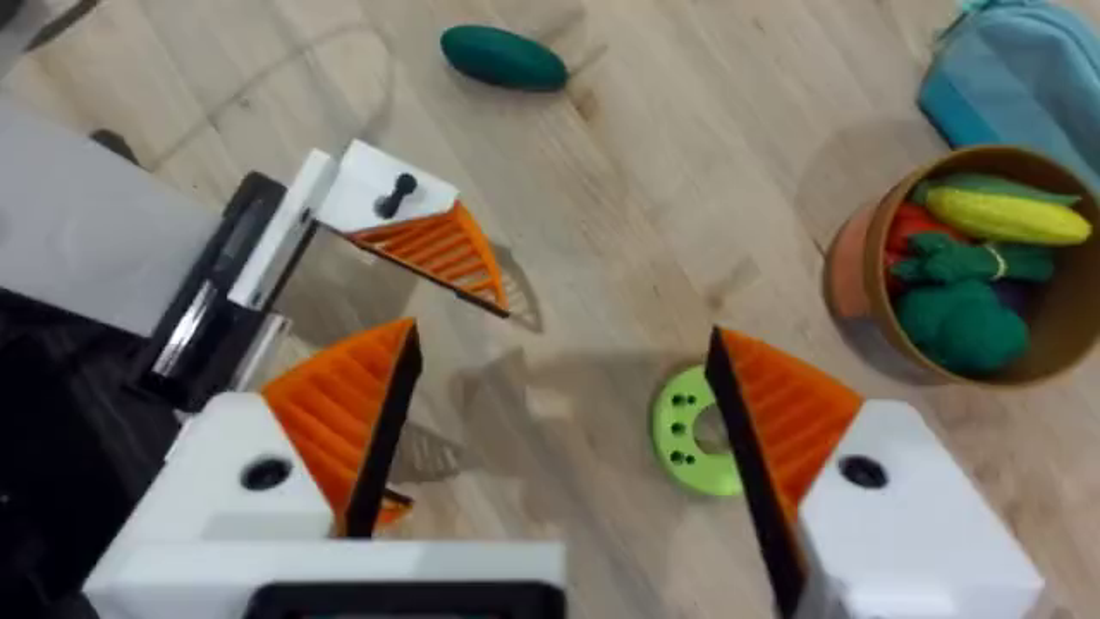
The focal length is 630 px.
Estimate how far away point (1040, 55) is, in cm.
37.8
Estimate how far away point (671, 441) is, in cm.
42.6
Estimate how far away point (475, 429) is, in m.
0.45
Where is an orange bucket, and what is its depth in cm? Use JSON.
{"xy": [937, 284], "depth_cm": 37.1}
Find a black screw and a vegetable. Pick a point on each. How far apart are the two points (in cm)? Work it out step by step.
Black screw: at (399, 191), depth ≈ 27.0 cm
Vegetable: at (502, 57), depth ≈ 42.9 cm
Offset across the image ≈ 12.3 cm
Depth offset = 42.9 - 27.0 = 15.9 cm
Total distance = sqrt(offset across the image^2 + depth offset^2) = sqrt(12.3^2 + 15.9^2) = 20.1 cm
